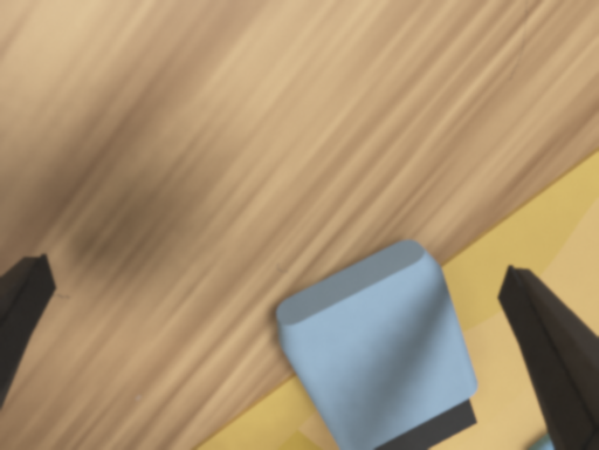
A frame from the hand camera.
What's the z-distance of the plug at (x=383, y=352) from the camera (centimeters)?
10.7 cm.
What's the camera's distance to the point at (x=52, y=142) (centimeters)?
8.3 cm.
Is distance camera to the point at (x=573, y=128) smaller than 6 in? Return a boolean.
True
